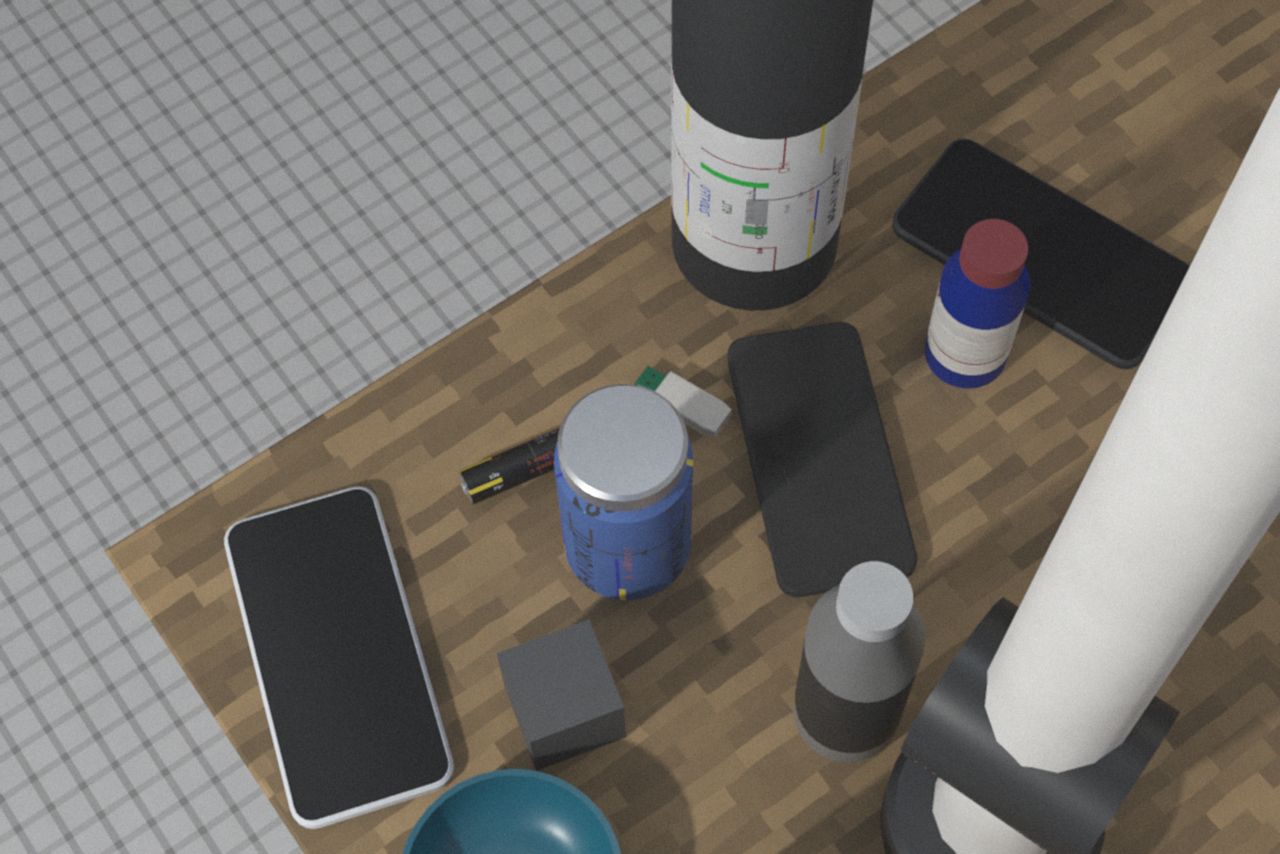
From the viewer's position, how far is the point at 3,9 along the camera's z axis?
2273mm

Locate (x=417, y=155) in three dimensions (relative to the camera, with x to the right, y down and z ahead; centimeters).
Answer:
(-24.5, -29.9, 217.7)

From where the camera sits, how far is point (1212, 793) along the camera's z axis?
2.980 ft

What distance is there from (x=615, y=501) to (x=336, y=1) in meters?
1.55

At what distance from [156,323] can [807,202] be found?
1.29 meters

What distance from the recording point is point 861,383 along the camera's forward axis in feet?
3.27

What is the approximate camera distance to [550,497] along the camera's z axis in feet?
3.21

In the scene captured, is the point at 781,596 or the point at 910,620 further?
the point at 781,596

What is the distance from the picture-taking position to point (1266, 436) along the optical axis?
21.28 inches

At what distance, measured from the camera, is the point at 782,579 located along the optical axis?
0.95 m

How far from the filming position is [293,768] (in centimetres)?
91.1

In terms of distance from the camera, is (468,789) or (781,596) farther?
(781,596)

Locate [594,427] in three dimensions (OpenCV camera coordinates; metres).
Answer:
(-0.020, 0.000, 0.863)

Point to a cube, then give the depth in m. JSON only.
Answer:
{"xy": [562, 695], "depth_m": 0.886}

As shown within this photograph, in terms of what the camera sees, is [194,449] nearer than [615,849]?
No

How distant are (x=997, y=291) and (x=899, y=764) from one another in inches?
8.85

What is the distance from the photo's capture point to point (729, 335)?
40.06 inches

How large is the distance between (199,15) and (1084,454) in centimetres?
155.1

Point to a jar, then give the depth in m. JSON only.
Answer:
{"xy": [625, 491], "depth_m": 0.849}
